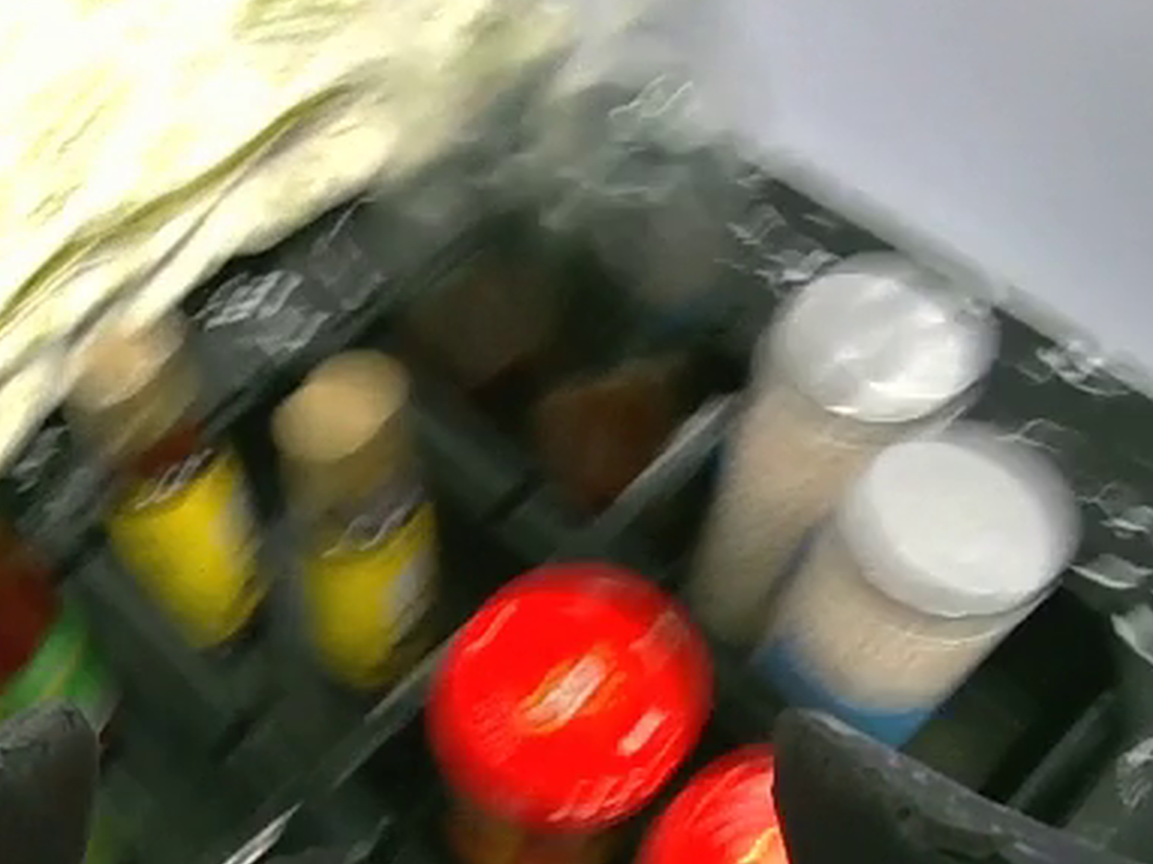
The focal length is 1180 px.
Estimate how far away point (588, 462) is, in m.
0.45
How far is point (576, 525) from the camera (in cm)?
40.9
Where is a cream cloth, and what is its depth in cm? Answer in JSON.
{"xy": [212, 55], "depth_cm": 59.5}
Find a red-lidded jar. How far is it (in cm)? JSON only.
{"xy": [573, 687], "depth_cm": 29.8}
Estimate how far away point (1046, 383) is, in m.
0.54
